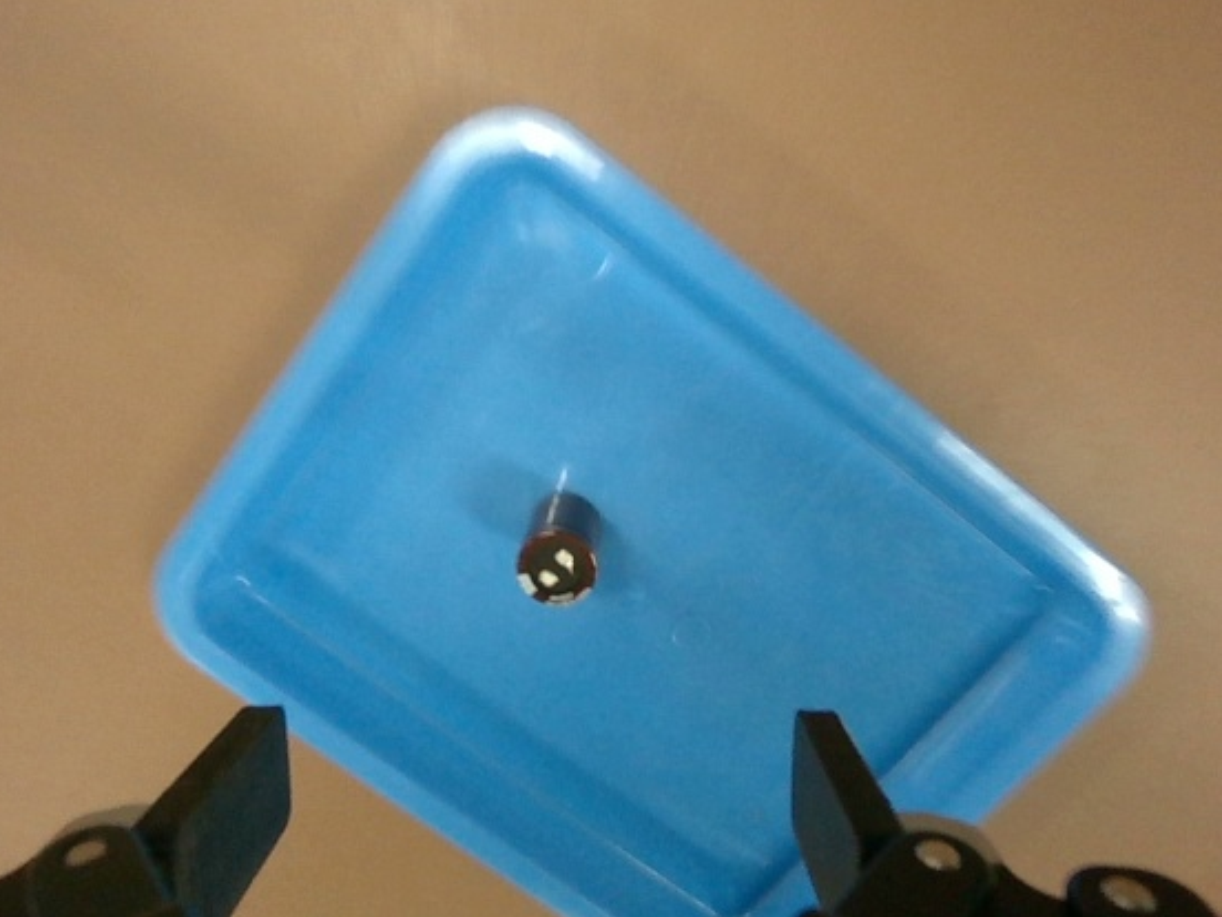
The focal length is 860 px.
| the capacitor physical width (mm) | 26 |
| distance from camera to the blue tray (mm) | 340 |
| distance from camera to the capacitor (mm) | 314 |
